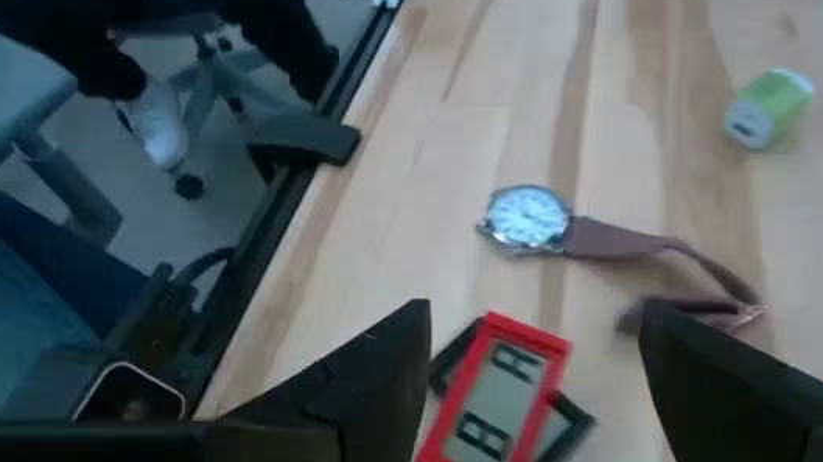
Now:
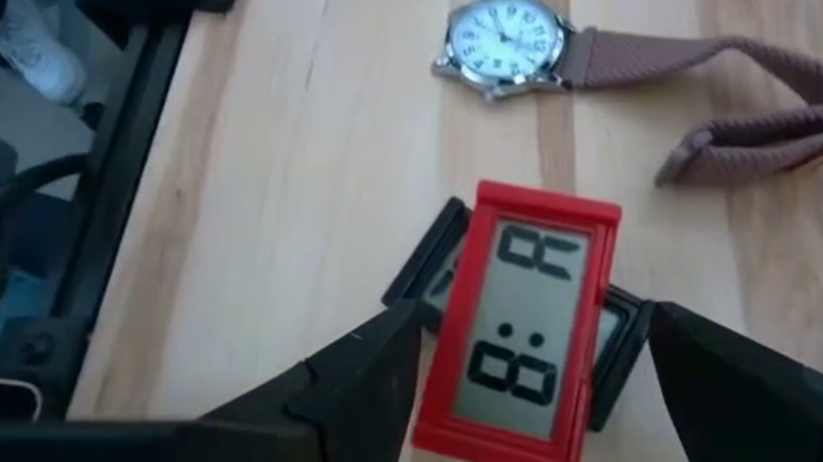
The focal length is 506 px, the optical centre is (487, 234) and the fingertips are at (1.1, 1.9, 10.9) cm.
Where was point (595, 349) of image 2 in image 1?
[541, 432]
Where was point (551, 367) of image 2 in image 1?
[508, 438]
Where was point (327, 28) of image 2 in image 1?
[409, 187]
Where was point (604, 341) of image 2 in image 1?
[552, 435]
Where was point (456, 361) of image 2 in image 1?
[450, 421]
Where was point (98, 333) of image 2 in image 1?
[220, 371]
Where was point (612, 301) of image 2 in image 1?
[563, 407]
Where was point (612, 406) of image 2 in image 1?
out of view
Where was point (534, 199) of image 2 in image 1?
[517, 328]
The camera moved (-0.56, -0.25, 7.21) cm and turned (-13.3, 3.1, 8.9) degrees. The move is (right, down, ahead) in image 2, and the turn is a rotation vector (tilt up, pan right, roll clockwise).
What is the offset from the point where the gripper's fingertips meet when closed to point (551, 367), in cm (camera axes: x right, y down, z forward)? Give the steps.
In image 1: (508, 438)
Lens distortion: small
With the camera's turn undone = (508, 438) rotated by (13.3, -3.1, -8.9) degrees = (501, 308)
Shift in y = 308 - 367 = -59 px
Pixels from centre = 308 - 234 = 74 px
Depth = (focal length * move down - pixels from centre * move ahead) / shift = (506 * (-0.25) - 74 * 7.21) / (-59) = (-126.5 - 533.54) / (-59) = -660.04 / (-59) = 11.2 cm
Right of the camera = (x - centre x) * depth / focal length = (551 - 487) * 11.2 / 506 = 1.4 cm
Down from the camera = (y - centre y) * depth / focal length = (367 - 234) * 11.2 / 506 = 2.9 cm
Offset = (right, down, depth) - fingertips = (1.4, 2.9, 11.2) - (1.1, 1.9, 10.9) = (0.3, 1.0, 0.3) cm
If I closed now, would that point be between the fingertips? maybe
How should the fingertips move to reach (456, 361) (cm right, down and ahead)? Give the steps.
In image 1: (450, 421)
Lens distortion: small
With the camera's turn undone = (450, 421) rotated by (13.3, -3.1, -8.9) degrees = (444, 302)
Shift in y = 302 - 361 = -59 px
Pixels from centre = 302 - 234 = 68 px
Depth = (focal length * move down - pixels from centre * move ahead) / shift = (506 * (-0.25) - 68 * 7.21) / (-59) = (-126.5 - 490.28) / (-59) = -616.78 / (-59) = 10.5 cm
Right of the camera = (x - centre x) * depth / focal length = (456 - 487) * 10.5 / 506 = -0.6 cm
Down from the camera = (y - centre y) * depth / focal length = (361 - 234) * 10.5 / 506 = 2.6 cm
Offset = (right, down, depth) - fingertips = (-0.6, 2.6, 10.5) - (1.1, 1.9, 10.9) = (-1.7, 0.7, -0.4) cm
If I closed now, would that point be between the fingertips? yes
